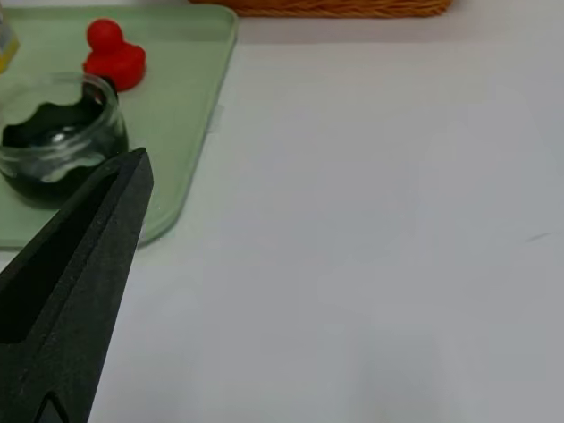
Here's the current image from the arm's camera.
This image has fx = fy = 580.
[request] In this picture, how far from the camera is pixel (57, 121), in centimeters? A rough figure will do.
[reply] Roughly 37 cm
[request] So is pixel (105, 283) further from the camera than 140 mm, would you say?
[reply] No
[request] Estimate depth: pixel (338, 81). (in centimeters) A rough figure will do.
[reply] Roughly 42 cm
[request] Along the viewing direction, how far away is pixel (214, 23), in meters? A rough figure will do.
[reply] Roughly 0.49 m
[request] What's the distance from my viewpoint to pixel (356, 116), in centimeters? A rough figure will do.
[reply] Roughly 39 cm
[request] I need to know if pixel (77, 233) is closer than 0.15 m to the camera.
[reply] Yes
